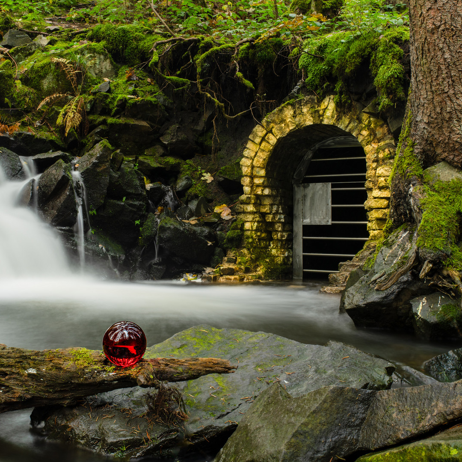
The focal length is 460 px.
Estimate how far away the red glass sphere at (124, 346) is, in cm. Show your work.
Edge pixels: (124, 320), (124, 367)
Real span ≈ 21.6 cm
Span in pixels = 367 − 320 = 47 px
Depth = focal length × real span ÷ span in pixels = 460 × 21.6 ÷ 47 = 211.4 cm
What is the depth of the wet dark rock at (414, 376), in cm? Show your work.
Edge pixels: (391, 386), (438, 381)
Real span ≈ 33.7 cm
Span in pixels = √((438 − 391)² + (386 − 381)²) = 47 px
Depth = focal length × real span ÷ span in pixels = 460 × 33.7 ÷ 47 = 329.8 cm
